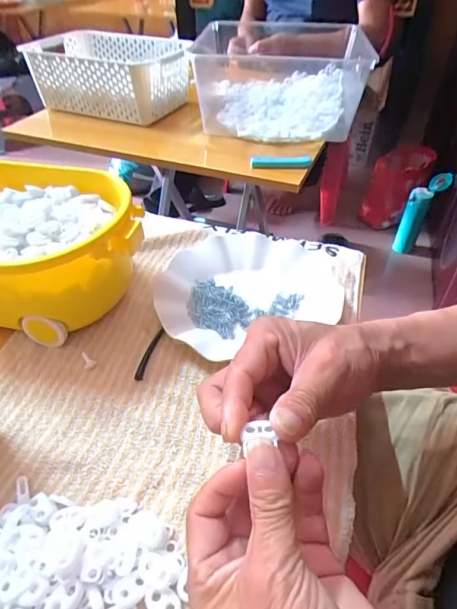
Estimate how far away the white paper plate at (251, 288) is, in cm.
42.5
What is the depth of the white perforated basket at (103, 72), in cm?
83.6
